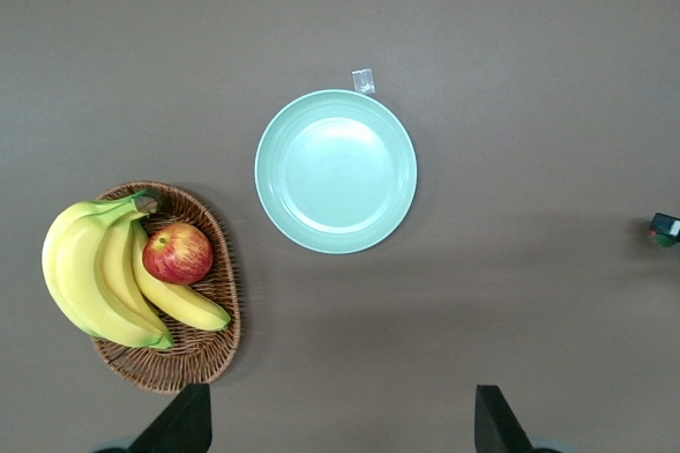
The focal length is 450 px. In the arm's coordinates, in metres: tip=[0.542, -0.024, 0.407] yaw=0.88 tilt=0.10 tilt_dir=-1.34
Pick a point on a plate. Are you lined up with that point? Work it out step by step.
Plate: pixel (335, 171)
Going straight down, the gripper lands at: (384, 221)
Error right in the picture ≈ -0.060 m
Error up in the picture ≈ 0.061 m
Picture right, in the arm's axes = (cos(yaw), sin(yaw)) = (cos(0.88), sin(0.88)) = (0.637, 0.771)
Picture up, in the arm's axes = (-sin(yaw), cos(yaw)) = (-0.771, 0.637)
Move = error right × picture right + error up × picture up = -0.060 × (0.637, 0.771) + 0.061 × (-0.771, 0.637) = (-0.085, -0.007) m
Goal = tip + move = (0.542, -0.024) + (-0.085, -0.007) = (0.457, -0.031) m
Distance to move = √((-0.085)² + (-0.007)²) = 0.085 m
Lined up (within 0.02 m)? 0.085 ≥ 0.02, so no
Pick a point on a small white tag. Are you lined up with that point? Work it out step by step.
Small white tag: pixel (361, 81)
Going straight down, the gripper lands at: (384, 221)
Error right in the picture ≈ -0.024 m
Error up in the picture ≈ 0.168 m
Picture right, in the arm's axes = (cos(yaw), sin(yaw)) = (cos(0.88), sin(0.88)) = (0.637, 0.771)
Picture up, in the arm's axes = (-sin(yaw), cos(yaw)) = (-0.771, 0.637)
Move = error right × picture right + error up × picture up = -0.024 × (0.637, 0.771) + 0.168 × (-0.771, 0.637) = (-0.145, 0.089) m
Goal = tip + move = (0.542, -0.024) + (-0.145, 0.089) = (0.397, 0.065) m
Distance to move = √((-0.145)² + 0.089²) = 0.170 m
Lined up (within 0.02 m)? 0.170 ≥ 0.02, so no
